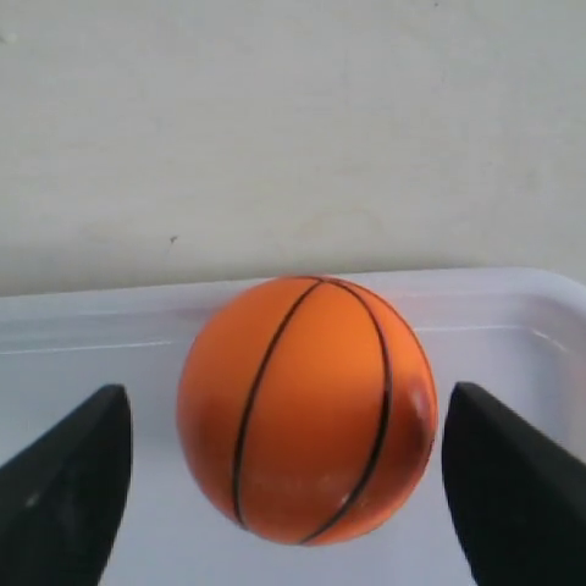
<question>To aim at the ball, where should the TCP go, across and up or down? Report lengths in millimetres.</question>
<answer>Right: 4 mm, up: 8 mm</answer>
